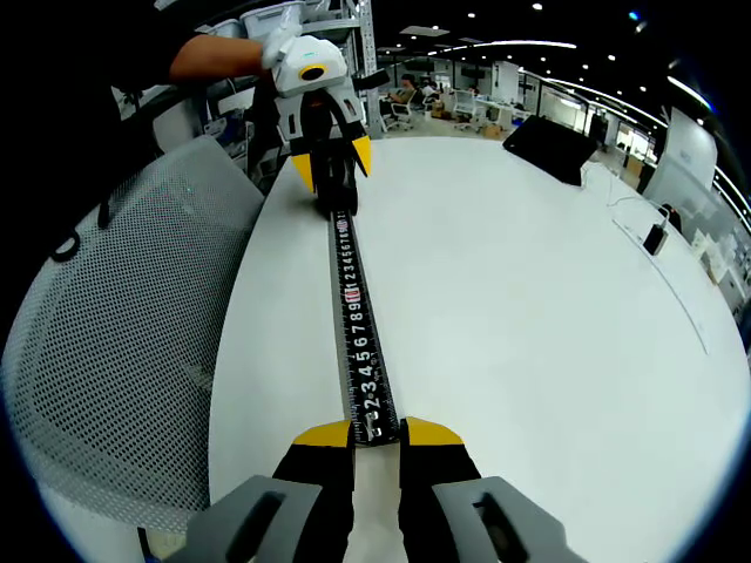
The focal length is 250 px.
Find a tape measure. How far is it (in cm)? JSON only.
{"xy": [371, 401], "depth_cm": 12.8}
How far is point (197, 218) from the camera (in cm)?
21.9
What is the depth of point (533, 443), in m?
0.11
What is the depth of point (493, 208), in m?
0.27
